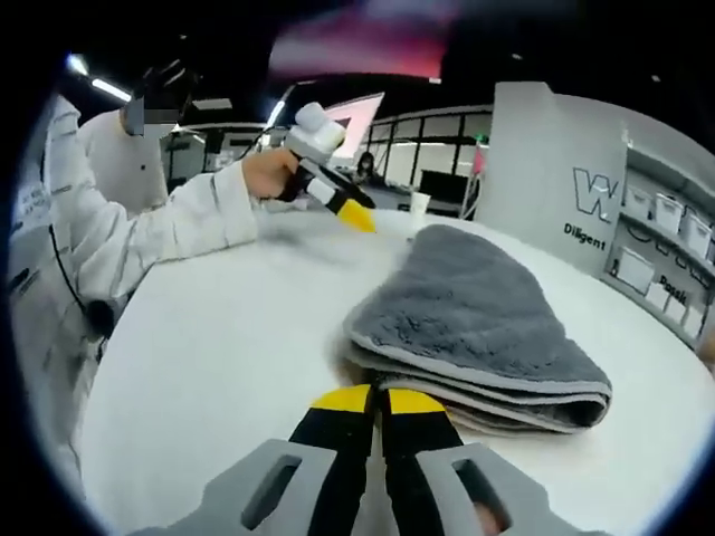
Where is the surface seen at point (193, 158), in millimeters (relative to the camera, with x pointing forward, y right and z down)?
(3814, -4142, -2825)

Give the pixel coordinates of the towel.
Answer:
(480, 324)

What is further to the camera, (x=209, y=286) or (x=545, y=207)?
(x=545, y=207)

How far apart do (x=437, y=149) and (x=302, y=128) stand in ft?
14.49

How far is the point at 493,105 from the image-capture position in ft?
8.25

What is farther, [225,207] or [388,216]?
[388,216]

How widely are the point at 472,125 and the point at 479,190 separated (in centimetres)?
172.3

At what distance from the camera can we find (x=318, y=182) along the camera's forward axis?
10.59 inches

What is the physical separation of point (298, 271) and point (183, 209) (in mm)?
196

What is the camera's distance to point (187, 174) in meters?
3.84

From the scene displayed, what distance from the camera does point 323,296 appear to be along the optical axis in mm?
218

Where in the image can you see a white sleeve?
(168, 240)

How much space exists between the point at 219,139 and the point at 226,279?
357.8cm

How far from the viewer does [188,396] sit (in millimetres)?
90

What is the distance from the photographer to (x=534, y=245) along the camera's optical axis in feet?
7.17

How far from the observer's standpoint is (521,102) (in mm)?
1784

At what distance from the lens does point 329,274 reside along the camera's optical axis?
264 mm

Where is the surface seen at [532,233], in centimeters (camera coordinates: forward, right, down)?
(218.8, 181.3, -50.6)

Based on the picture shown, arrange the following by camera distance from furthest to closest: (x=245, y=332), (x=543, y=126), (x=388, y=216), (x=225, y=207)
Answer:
1. (x=543, y=126)
2. (x=388, y=216)
3. (x=225, y=207)
4. (x=245, y=332)
